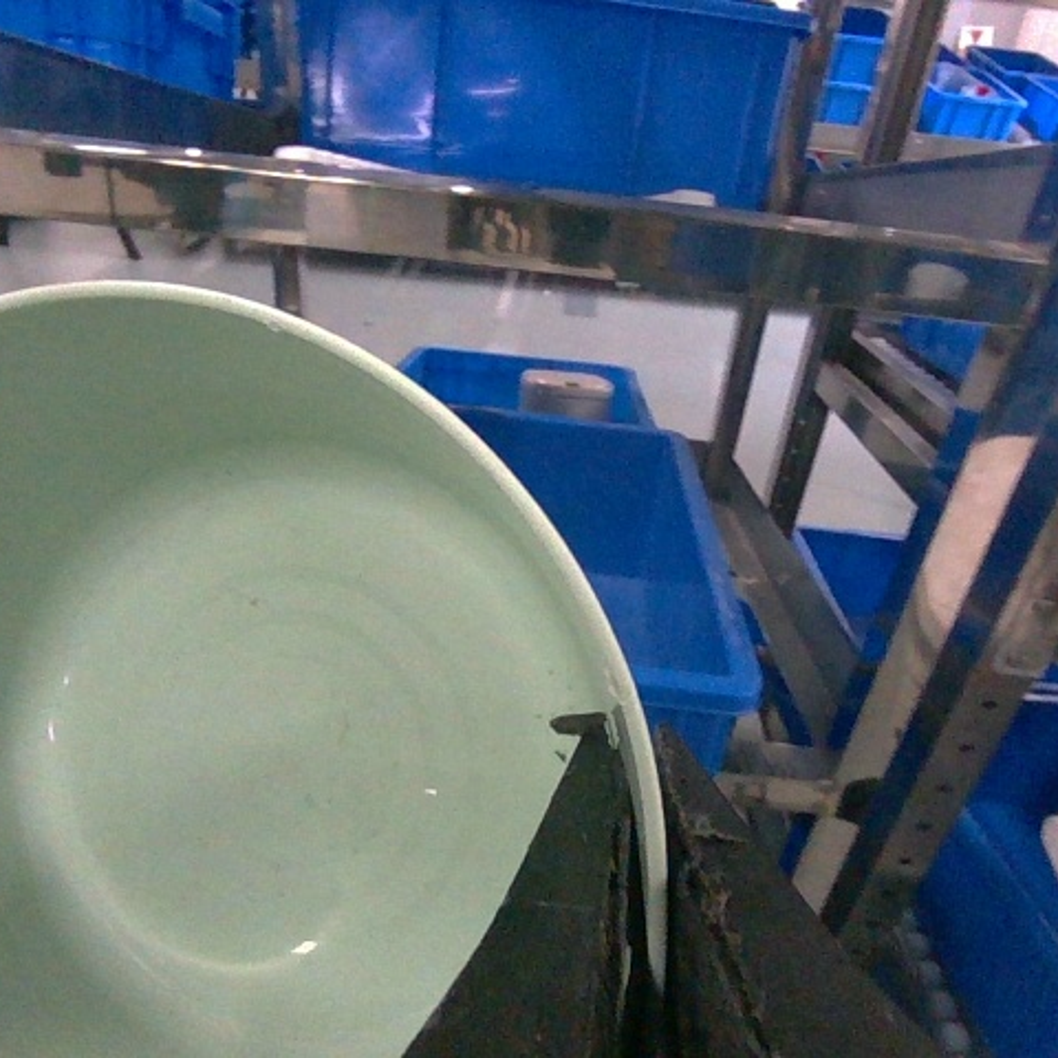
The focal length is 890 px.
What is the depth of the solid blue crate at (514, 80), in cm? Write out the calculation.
Physical size: about 45.5 cm
Edges: (302, 58), (782, 108)
Size in the image = sqrt((782 - 302)^2 + (108 - 58)^2) = 483 px
Depth = focal length * physical size / size in the image = 890 * 45.5 / 483 = 83.8 cm
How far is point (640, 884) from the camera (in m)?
0.083
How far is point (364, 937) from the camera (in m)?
0.127
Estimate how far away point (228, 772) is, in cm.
13.3
